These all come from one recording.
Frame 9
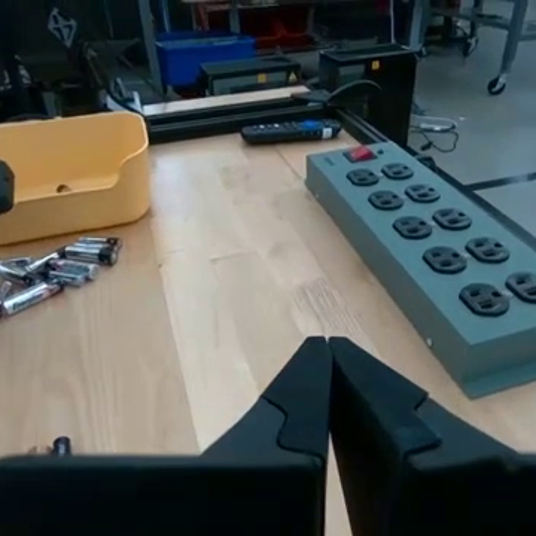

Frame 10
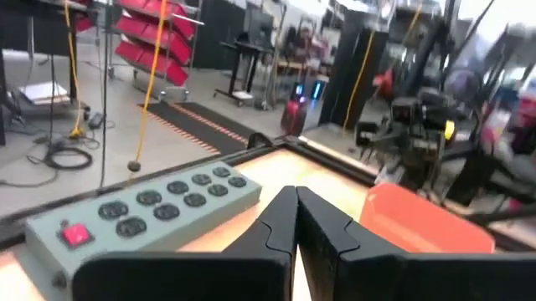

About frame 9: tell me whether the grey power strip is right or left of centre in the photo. right
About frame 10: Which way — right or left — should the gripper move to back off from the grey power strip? right
